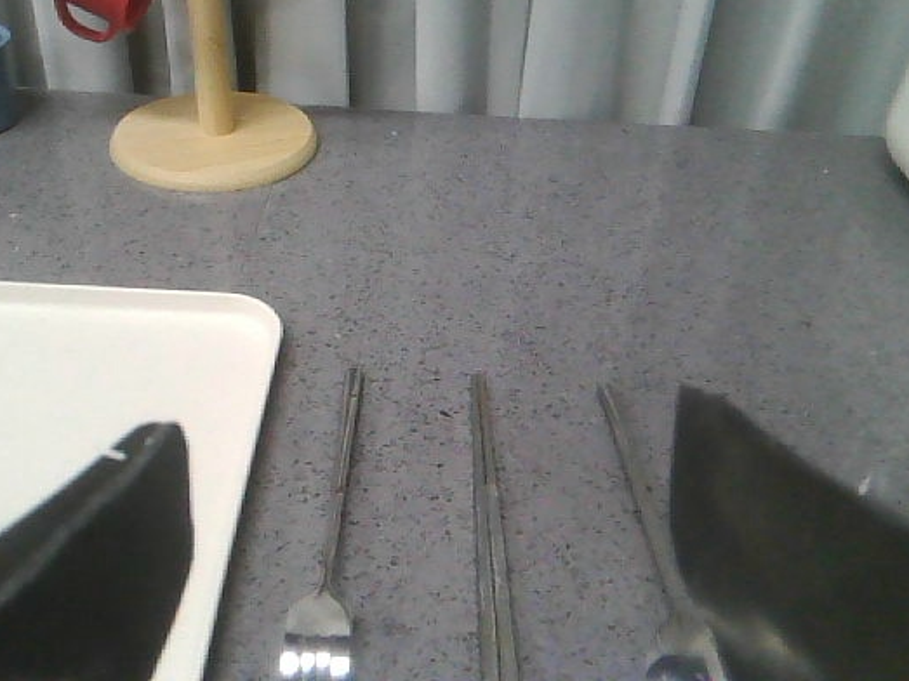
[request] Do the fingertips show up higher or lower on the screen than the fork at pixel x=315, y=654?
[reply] Higher.
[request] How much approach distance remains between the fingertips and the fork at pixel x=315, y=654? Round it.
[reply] Roughly 15 centimetres.
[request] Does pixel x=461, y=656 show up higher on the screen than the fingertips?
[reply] No.
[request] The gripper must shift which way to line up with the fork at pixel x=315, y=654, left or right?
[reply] Left.
